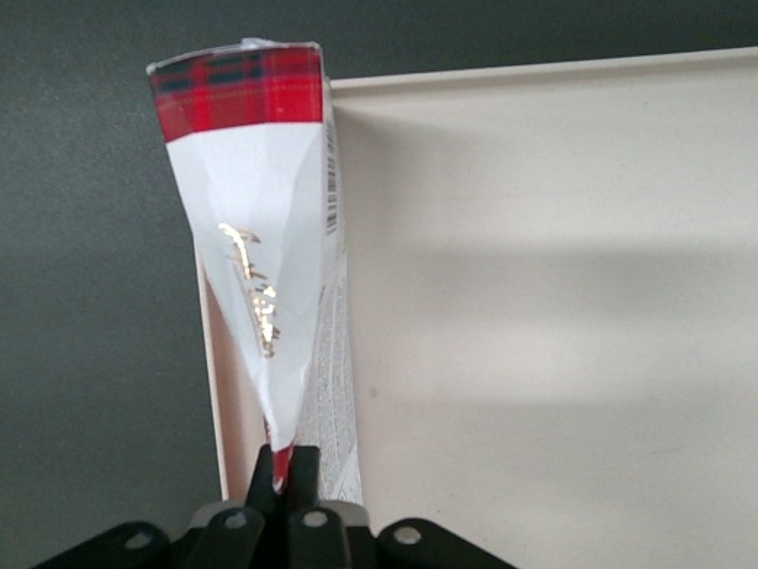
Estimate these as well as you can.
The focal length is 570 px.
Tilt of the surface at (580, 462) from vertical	90°
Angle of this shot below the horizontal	81°
